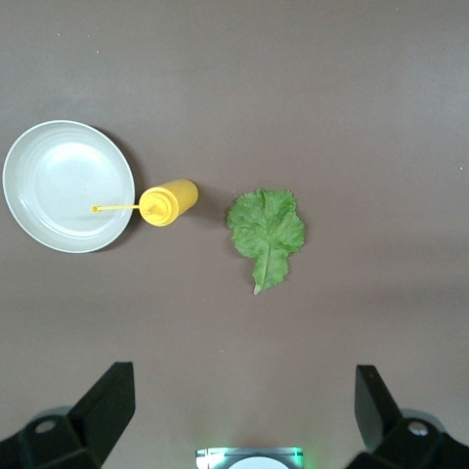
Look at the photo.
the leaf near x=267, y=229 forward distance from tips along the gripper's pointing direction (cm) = 42.5
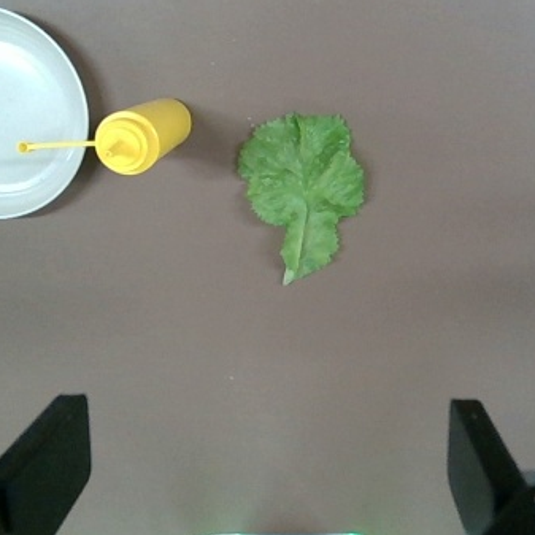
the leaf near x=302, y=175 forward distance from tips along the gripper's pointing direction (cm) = 42.4
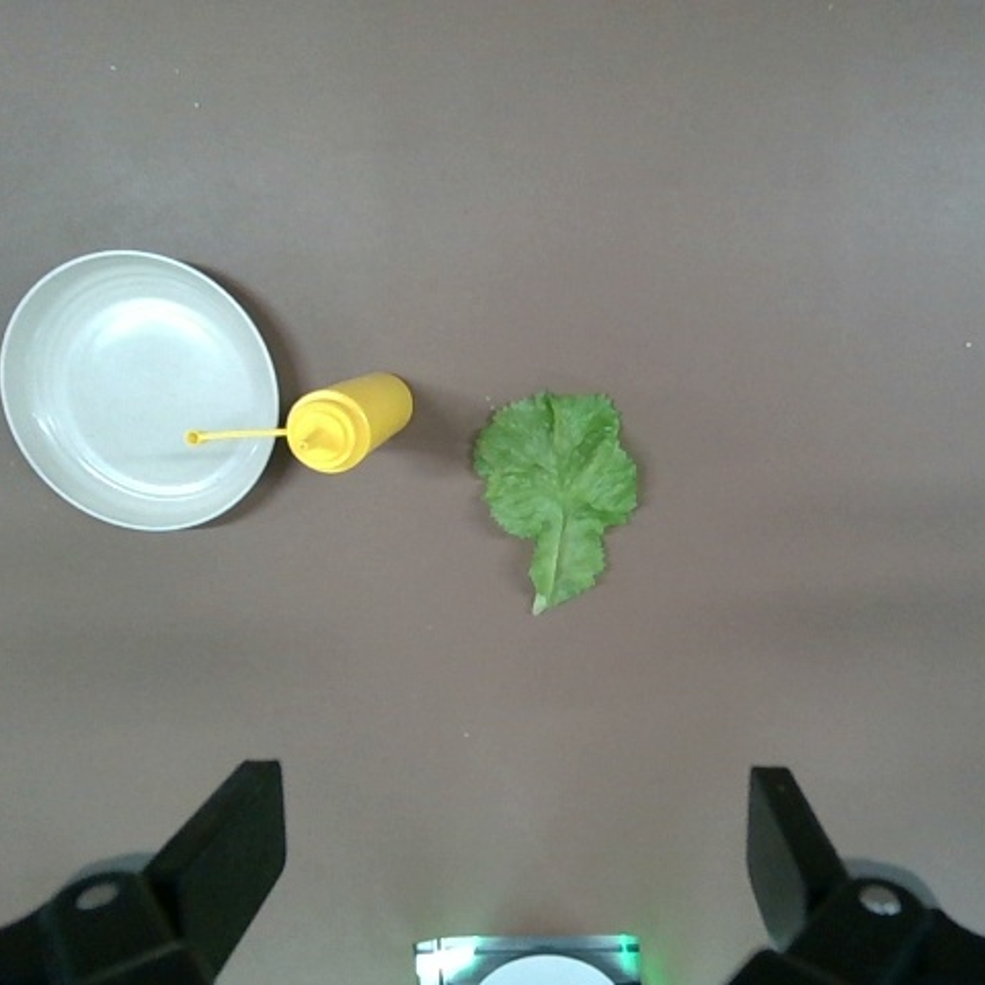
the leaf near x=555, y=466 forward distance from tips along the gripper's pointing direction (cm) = 42.2
